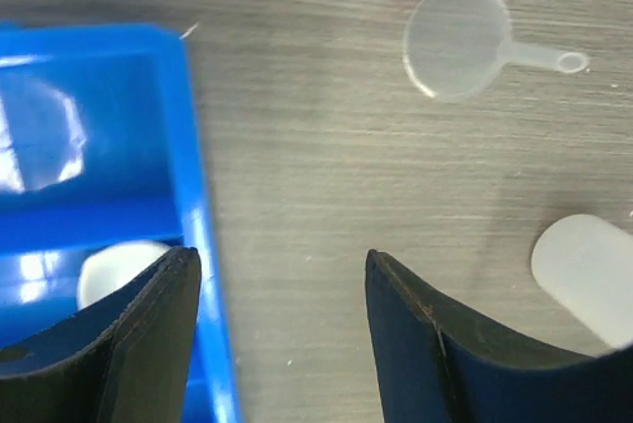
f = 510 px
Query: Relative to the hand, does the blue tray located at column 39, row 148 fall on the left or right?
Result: I'm going with left.
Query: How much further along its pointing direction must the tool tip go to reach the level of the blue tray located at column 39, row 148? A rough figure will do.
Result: Approx. 11 centimetres.
